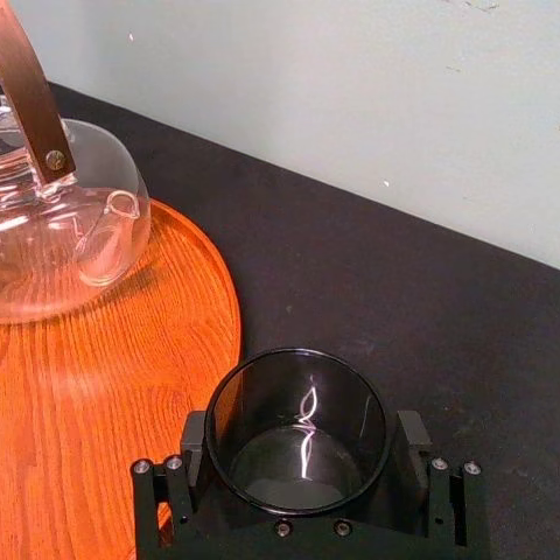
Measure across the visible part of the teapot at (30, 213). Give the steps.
Actual span ~ 13.9 cm
Opposite edges: (30, 46), (30, 320)
Span in the image = 320 - 46 = 274 px
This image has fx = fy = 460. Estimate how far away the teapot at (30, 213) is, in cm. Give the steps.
Depth = focal length * actual span / span in the image = 460 * 13.9 / 274 = 23.3 cm
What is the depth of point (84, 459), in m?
0.21
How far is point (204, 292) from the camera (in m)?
0.29
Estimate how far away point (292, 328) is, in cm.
27.1
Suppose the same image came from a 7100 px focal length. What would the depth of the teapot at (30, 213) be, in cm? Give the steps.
Depth = focal length * actual span / span in the image = 7100 * 13.9 / 274 = 360.2 cm
